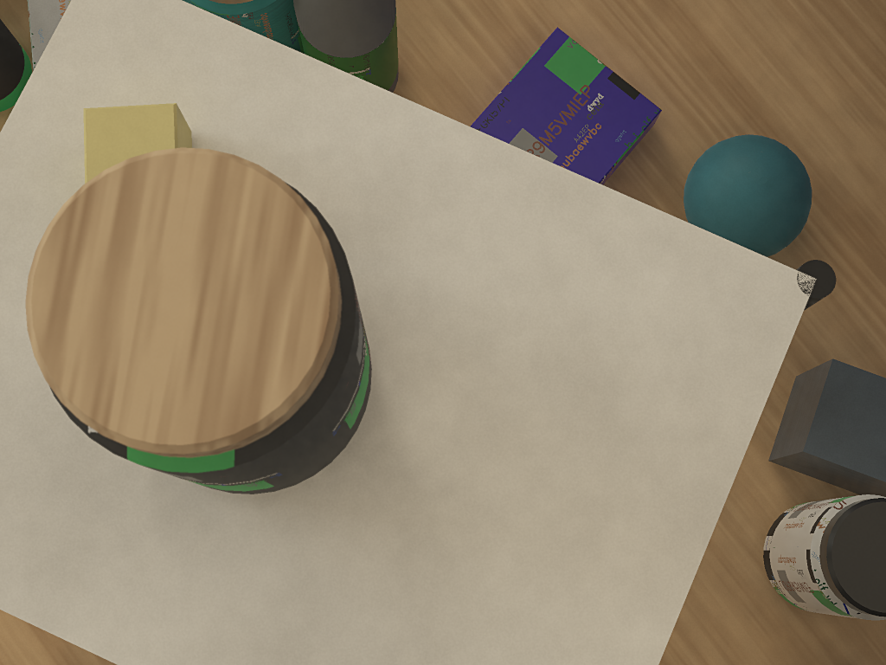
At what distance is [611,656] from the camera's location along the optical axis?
43.6 centimetres

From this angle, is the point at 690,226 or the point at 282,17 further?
the point at 282,17

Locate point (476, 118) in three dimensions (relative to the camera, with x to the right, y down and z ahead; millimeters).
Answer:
(20, -129, 776)

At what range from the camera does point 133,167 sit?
319mm

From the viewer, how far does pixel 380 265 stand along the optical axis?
458 millimetres

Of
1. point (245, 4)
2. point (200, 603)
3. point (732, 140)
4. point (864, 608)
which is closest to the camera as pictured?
point (200, 603)

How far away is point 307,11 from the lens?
66.4cm

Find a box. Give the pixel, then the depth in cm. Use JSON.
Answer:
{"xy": [570, 111], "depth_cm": 74.9}

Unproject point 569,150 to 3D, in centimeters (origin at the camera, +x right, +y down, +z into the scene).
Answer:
(7.3, -10.5, 74.5)

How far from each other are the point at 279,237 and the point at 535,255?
161 millimetres

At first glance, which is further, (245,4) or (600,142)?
(600,142)

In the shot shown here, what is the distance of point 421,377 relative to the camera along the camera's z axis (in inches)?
17.78

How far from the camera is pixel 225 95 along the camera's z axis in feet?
1.535

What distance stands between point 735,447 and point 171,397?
220 millimetres

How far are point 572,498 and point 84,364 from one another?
195 mm

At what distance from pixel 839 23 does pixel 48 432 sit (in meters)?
0.561

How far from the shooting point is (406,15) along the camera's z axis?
30.98 inches

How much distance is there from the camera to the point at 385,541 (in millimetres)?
442
